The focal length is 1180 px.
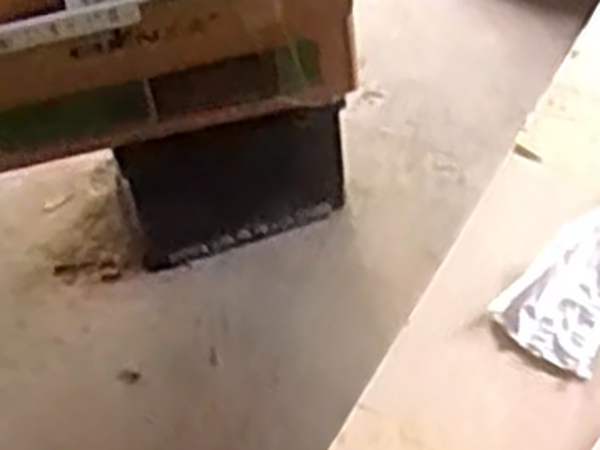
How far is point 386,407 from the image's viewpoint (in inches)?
24.12

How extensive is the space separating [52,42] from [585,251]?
0.516 m

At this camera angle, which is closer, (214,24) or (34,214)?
(214,24)

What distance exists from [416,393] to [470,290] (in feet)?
0.224

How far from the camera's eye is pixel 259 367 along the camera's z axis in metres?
1.164

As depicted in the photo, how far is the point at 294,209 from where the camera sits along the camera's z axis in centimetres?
123.5

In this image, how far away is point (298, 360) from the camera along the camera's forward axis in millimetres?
1162

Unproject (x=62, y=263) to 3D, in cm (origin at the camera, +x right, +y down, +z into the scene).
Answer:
(-25.4, 4.1, 124.4)

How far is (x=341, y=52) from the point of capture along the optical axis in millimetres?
1061

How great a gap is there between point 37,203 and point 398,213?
39.1 cm

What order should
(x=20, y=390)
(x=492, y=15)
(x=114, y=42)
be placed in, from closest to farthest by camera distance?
(x=114, y=42) → (x=20, y=390) → (x=492, y=15)

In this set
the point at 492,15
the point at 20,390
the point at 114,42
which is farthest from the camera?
the point at 492,15

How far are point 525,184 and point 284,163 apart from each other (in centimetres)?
54.1

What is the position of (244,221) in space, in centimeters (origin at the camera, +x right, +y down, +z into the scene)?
(-5.8, -0.3, 123.3)

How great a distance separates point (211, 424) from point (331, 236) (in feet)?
0.790

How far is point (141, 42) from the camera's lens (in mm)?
984

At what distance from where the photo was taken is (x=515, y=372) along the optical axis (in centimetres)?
61.4

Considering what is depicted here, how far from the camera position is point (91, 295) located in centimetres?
121.5

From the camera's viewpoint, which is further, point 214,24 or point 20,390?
point 20,390

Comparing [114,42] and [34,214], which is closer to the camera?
[114,42]

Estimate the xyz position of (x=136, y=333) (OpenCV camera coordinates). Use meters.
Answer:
(-0.167, 0.110, 1.184)

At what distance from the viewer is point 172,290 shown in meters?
1.219

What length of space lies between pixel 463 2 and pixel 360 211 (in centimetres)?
33.4
